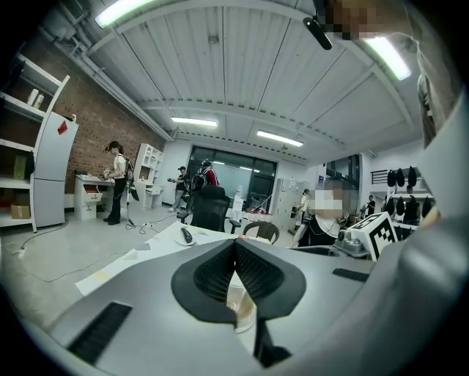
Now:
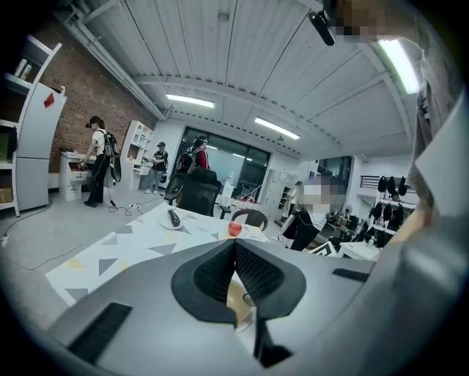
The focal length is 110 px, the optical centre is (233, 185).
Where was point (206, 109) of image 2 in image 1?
[210, 128]
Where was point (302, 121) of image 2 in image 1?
[303, 128]
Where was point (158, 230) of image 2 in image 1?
[173, 247]
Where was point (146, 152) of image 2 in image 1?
[156, 172]
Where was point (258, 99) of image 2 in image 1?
[257, 113]
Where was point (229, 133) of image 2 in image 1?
[234, 148]
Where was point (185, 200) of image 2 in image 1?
[197, 217]
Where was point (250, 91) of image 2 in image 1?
[249, 106]
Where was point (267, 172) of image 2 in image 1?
[275, 182]
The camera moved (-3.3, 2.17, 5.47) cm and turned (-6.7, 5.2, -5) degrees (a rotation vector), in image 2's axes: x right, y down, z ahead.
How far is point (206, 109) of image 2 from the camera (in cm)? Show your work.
In image 1: (210, 128)
Lens distortion: too large to triangulate
Estimated depth ≈ 294.5 cm
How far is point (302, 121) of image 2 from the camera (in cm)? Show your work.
In image 1: (303, 128)
Lens distortion: too large to triangulate
Estimated depth ≈ 212.2 cm
